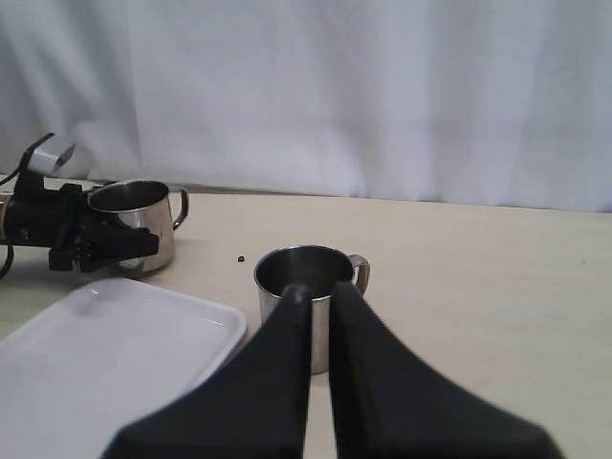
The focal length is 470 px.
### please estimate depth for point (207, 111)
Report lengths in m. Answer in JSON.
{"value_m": 0.691}

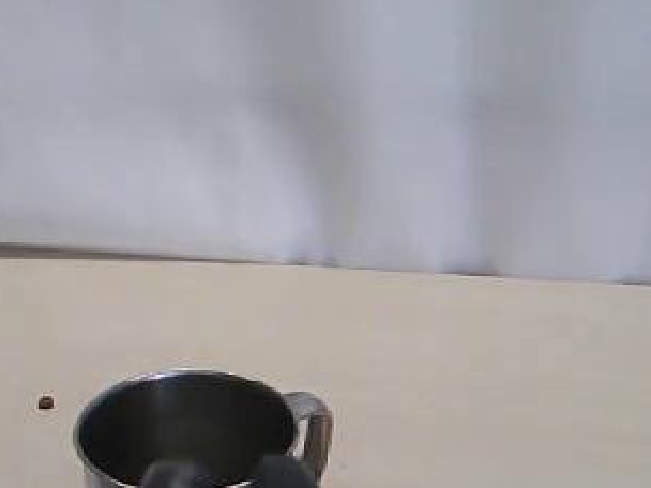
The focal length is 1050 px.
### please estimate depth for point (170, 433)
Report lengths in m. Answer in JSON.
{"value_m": 0.424}

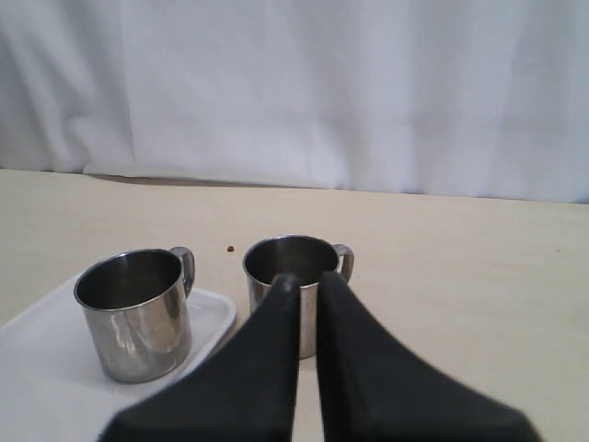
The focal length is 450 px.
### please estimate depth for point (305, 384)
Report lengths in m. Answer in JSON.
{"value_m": 0.382}

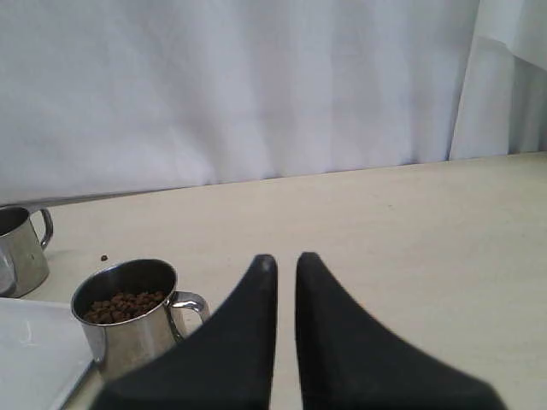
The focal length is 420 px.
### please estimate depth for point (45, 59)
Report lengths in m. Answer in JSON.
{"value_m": 0.611}

